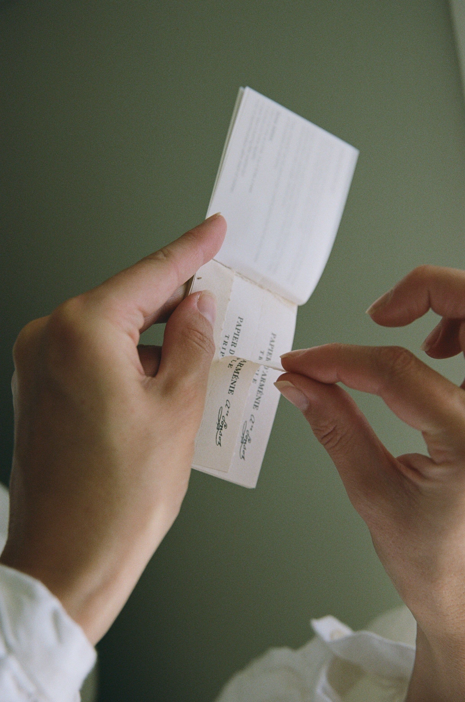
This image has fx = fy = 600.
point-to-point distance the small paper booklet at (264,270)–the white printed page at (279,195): 3 centimeters.
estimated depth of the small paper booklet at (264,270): 21 centimeters.
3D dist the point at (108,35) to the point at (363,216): 14 centimeters.
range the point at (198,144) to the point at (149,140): 2 centimeters.
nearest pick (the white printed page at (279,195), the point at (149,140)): The white printed page at (279,195).
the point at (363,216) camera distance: 27 centimeters.
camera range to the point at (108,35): 26 centimeters.
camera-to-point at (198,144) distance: 26 centimeters.
